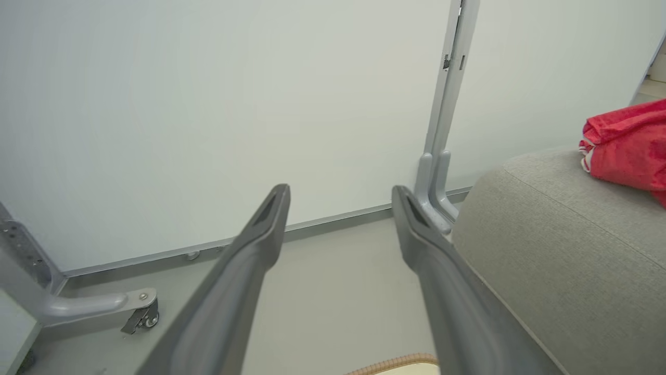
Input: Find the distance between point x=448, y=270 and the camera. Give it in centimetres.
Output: 7.0 cm, roughly.
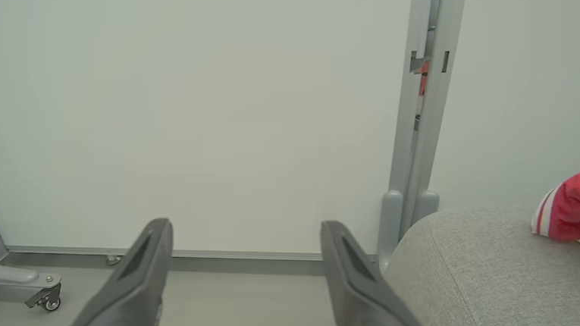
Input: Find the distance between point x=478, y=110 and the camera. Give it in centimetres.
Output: 71.8 cm, roughly.
